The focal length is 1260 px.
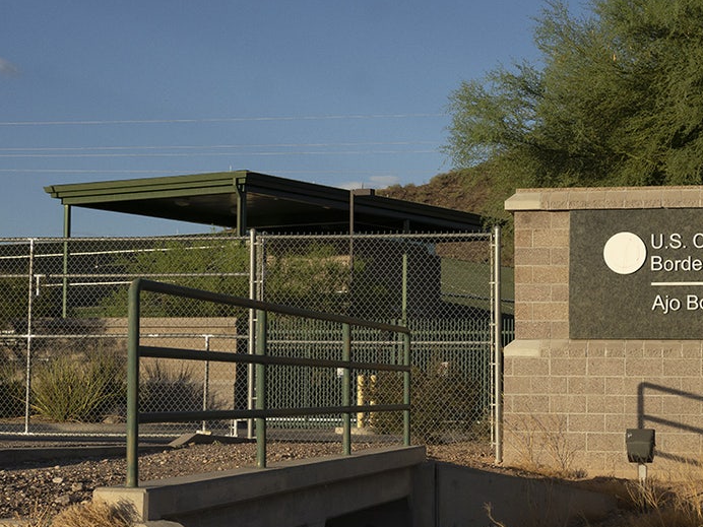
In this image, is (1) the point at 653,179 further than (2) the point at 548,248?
Yes

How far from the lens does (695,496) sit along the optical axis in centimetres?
1222

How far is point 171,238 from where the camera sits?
17476 millimetres

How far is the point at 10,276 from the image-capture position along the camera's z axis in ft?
57.1

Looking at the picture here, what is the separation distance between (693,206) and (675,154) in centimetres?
820

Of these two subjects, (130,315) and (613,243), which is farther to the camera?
(613,243)

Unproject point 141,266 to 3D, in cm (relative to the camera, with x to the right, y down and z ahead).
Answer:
(-467, 7, 2814)

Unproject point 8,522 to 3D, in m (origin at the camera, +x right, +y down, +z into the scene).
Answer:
(-1.85, 1.40, 6.80)

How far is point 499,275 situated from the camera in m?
14.0

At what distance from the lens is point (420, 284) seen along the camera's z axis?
90.9 feet

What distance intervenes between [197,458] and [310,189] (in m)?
18.8

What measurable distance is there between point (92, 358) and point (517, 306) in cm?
957

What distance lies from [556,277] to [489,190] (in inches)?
535

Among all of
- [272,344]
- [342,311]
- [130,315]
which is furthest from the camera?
[342,311]

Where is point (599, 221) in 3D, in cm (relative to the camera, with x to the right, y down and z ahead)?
(270, -45, 1362)

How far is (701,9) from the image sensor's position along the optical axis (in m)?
20.7

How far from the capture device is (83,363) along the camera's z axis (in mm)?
20613

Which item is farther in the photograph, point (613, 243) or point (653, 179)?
point (653, 179)

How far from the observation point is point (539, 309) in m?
13.7

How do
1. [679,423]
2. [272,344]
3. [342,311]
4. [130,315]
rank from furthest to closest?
[342,311] > [272,344] > [679,423] > [130,315]

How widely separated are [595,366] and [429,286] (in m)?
14.9

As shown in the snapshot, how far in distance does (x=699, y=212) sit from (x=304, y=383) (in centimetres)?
832

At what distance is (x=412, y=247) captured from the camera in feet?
94.4
